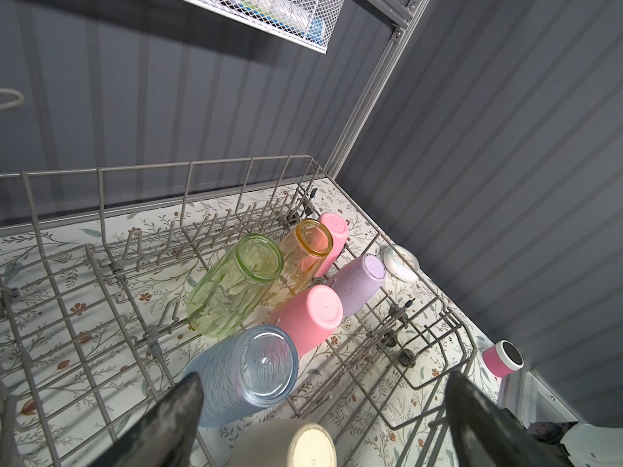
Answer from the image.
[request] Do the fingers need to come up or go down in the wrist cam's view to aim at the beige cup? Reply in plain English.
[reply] In my own camera frame, to point at the beige cup I have to go down.
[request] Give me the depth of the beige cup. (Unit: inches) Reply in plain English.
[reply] Looking through the camera, the beige cup is about 9.3 in away.
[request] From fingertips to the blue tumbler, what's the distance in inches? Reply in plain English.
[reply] Right now, the blue tumbler is 6.3 in from the gripper tips.
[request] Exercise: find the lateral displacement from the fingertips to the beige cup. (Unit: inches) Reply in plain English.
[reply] The left/right displacement of the beige cup relative to the tool tip is 1.3 in to the left.
